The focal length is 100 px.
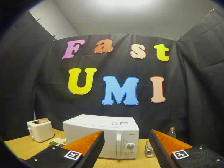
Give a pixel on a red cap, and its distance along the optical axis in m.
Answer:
(172, 129), 0.416 m

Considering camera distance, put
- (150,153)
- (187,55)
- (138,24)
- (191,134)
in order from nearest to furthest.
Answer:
(150,153) < (191,134) < (187,55) < (138,24)

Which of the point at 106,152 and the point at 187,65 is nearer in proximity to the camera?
the point at 106,152

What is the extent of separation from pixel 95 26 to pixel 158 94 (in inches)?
76.90

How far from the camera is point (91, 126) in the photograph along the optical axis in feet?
1.38

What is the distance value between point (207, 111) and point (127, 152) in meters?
0.77

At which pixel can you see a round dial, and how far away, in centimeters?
[130, 146], 36.0 centimeters

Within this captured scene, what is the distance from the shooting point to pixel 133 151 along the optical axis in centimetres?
35.9

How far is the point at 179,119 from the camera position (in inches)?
28.16

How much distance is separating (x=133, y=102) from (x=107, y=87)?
0.966ft

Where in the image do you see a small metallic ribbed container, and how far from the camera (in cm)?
(149,149), 37.7 cm

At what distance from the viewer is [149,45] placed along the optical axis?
1.01m

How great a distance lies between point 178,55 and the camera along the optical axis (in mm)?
886

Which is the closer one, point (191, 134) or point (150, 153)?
point (150, 153)

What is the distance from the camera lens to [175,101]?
779 mm

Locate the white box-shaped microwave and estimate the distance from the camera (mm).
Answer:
(110, 143), 382 mm

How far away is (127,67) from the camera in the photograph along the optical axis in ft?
3.14

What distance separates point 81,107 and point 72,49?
80.7 cm

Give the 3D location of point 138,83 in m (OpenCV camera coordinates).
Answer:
(0.255, -0.009, 0.899)

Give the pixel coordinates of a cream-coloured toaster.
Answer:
[40,131]

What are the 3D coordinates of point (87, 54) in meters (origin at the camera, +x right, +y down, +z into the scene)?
(-0.296, -0.390, 1.058)

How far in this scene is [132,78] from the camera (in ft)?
3.01
